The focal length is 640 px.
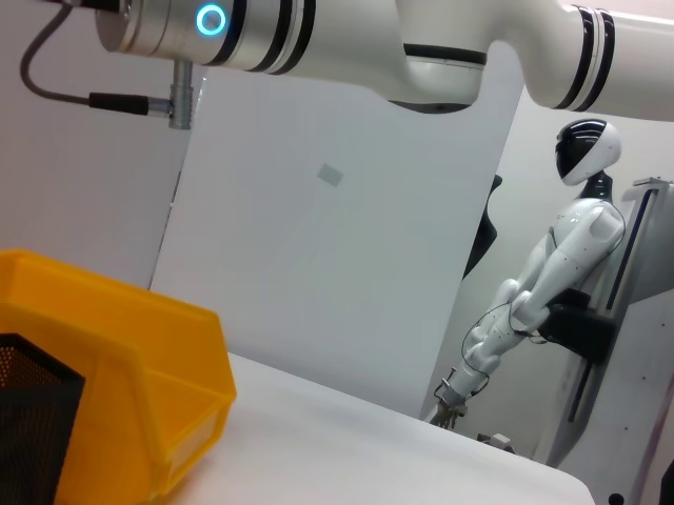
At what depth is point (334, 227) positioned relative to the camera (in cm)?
84.8

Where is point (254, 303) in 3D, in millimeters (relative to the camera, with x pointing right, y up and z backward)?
(-103, -66, -870)

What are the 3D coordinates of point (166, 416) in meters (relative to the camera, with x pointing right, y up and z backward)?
(-0.131, -0.130, -0.519)

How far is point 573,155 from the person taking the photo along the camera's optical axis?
204.2cm

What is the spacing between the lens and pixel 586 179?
204.7cm

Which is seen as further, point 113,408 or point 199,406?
point 199,406

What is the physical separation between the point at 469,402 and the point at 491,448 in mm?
1953

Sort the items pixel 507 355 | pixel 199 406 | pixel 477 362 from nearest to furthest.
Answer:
1. pixel 199 406
2. pixel 477 362
3. pixel 507 355

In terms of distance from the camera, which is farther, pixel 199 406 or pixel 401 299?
pixel 401 299

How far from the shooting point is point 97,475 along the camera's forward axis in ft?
1.337

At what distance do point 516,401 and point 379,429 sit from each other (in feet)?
6.728

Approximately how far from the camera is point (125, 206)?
2.490 feet

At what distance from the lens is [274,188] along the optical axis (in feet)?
2.800

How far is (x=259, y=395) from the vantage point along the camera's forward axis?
718mm

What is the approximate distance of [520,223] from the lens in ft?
8.530

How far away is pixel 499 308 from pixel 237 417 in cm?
151.4

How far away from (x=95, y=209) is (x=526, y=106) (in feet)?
7.216

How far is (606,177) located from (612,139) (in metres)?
0.121

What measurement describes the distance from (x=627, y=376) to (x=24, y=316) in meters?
1.886

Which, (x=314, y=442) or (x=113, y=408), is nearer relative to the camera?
(x=113, y=408)

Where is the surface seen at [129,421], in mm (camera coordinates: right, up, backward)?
(-123, -102, -397)

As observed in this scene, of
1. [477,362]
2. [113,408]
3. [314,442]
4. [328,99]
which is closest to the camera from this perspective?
[113,408]

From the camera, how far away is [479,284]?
264.7cm
